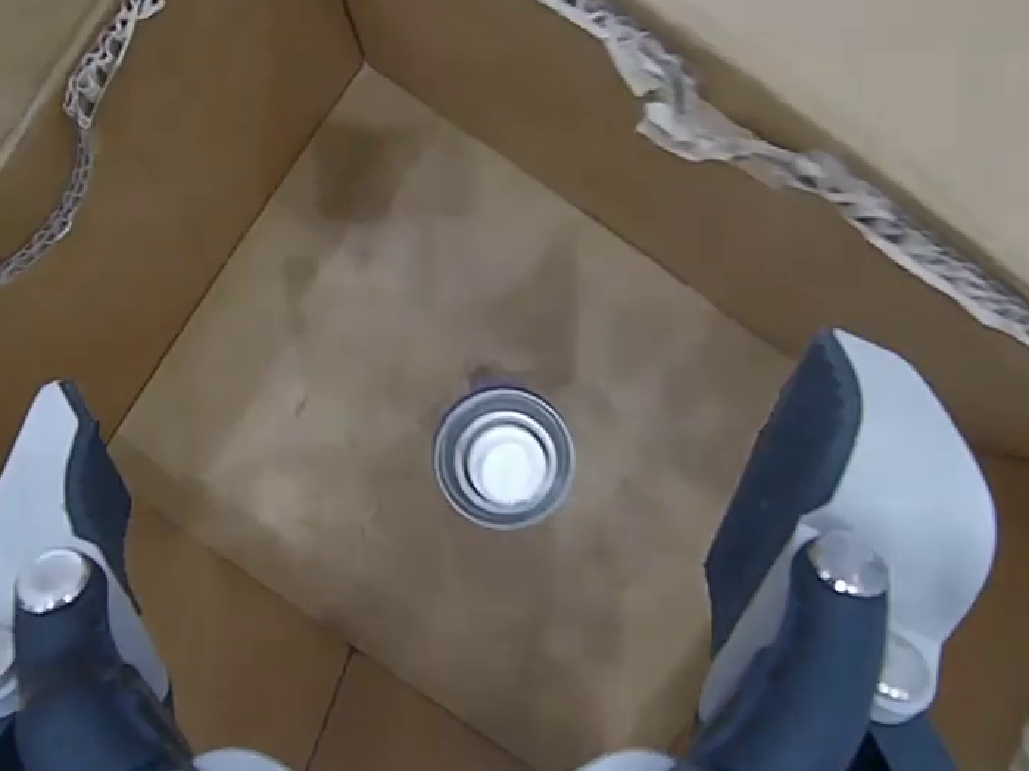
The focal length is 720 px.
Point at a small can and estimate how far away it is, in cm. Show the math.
Pixel: (504, 442)
Opposite edges: (433, 457), (573, 457)
Apparent size = 573 - 433 = 140 px
Physical size ~ 6.0 cm
Depth = focal length * physical size / apparent size = 720 * 6.0 / 140 = 30.9 cm
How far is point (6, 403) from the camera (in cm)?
22.4
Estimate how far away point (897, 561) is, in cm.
7.5
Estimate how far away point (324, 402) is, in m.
0.319
